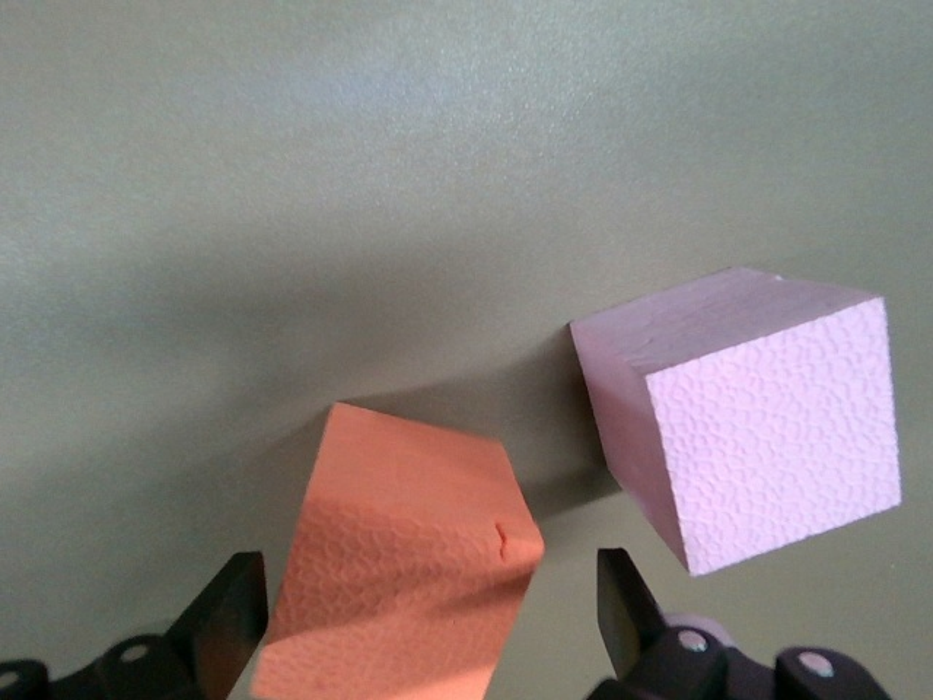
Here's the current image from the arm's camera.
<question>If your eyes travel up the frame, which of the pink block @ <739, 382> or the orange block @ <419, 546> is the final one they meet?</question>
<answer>the pink block</answer>
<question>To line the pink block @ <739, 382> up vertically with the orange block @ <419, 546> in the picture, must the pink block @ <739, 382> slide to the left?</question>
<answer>yes</answer>
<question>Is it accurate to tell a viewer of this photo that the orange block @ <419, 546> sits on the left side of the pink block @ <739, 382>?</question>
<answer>yes</answer>
